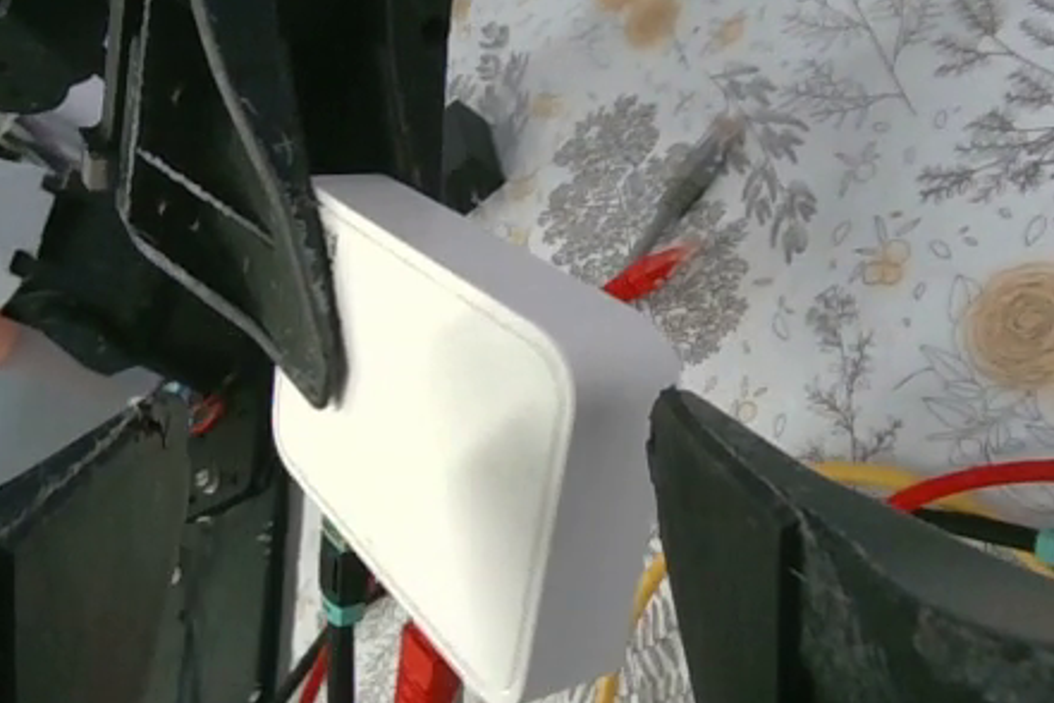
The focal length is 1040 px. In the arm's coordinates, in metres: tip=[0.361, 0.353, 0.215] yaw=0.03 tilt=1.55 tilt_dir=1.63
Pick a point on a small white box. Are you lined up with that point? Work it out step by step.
Small white box: pixel (467, 462)
Where the gripper would land if lowered vertically: (511, 453)
Gap right in the image: about -0.014 m
Gap up in the image: about 0.004 m
Image right, in the arm's axes = (cos(yaw), sin(yaw)) = (cos(0.03), sin(0.03)) = (1.000, 0.030)
Image up, in the arm's axes = (-sin(yaw), cos(yaw)) = (-0.030, 1.000)
Move = gap right * image right + gap up * image up = -0.014 * (1.000, 0.030) + 0.004 * (-0.030, 1.000) = (-0.014, 0.004) m
Goal = tip + move = (0.361, 0.353) + (-0.014, 0.004) = (0.347, 0.357) m
Length of the move = sqrt((-0.014)^2 + 0.004^2) = 0.015 m
Lined up (within 0.02 m)? 0.015 < 0.02, so yes
